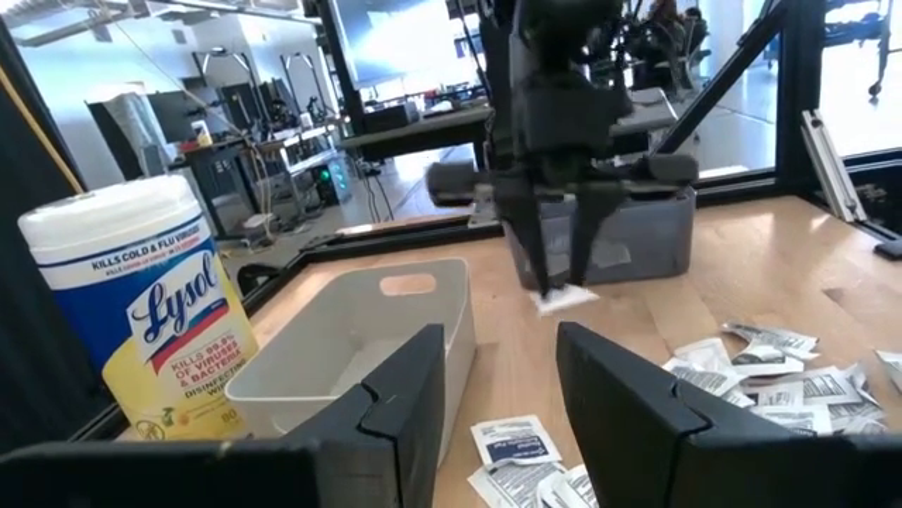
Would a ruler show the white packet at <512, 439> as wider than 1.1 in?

Yep

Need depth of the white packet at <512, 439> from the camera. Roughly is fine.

30 cm

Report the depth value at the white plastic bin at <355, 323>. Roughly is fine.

46 cm

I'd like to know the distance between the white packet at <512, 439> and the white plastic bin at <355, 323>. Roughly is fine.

22 cm

